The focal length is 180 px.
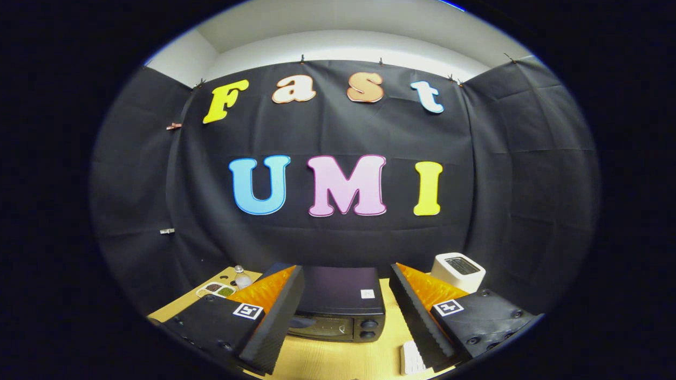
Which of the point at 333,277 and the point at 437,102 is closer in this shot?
the point at 333,277

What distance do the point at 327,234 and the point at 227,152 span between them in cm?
68.9

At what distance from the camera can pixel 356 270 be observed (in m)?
0.447

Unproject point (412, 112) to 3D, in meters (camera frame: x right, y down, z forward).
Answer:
(0.402, -0.490, 0.813)

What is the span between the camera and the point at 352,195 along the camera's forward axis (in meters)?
0.790

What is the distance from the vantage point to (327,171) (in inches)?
31.03

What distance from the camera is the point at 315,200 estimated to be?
2.579ft

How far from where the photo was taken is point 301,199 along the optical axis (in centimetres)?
78.5

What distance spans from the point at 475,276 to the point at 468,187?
2.203 ft

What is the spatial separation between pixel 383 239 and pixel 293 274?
73.4 cm

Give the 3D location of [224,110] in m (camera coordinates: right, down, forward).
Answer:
(-0.651, -0.527, 0.758)

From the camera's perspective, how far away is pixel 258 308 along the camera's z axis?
0.065 m

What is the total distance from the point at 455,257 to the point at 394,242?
1.124 feet

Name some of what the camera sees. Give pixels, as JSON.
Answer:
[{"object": "wooden bench", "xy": [328, 361]}]

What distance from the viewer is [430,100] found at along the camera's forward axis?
2.688 feet

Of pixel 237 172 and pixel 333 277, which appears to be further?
pixel 237 172

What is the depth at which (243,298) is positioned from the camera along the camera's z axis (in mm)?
78
